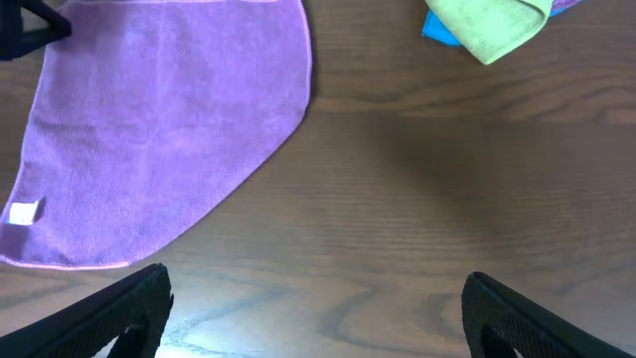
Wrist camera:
<question>Must the end effector translate rightward to align with the lime-green cloth @ [493, 25]?
A. Yes
B. No</question>
<answer>A</answer>
<question>Shift the hand to face the purple cloth @ [173, 93]: how much over and up or down?
A. 15.4 centimetres right and 1.0 centimetres up
B. 15.4 centimetres left and 1.0 centimetres up</question>
<answer>B</answer>
<question>Sideways move to line up with the white tag, please.
A. 29.0 centimetres left
B. 29.0 centimetres right</question>
<answer>A</answer>
<question>From the tips of the fingers, how far forward along the approach axis is the purple cloth @ [173, 93]?
A. 27.8 centimetres
B. 46.9 centimetres</question>
<answer>A</answer>
<question>In the end effector frame, what up/down move lines me up with the lime-green cloth @ [493, 25]?
A. 7.7 centimetres down
B. 7.7 centimetres up</question>
<answer>B</answer>
<question>I want to know how far the lime-green cloth @ [493, 25] is from the camera.
A. 16.8 centimetres
B. 33.4 centimetres</question>
<answer>B</answer>
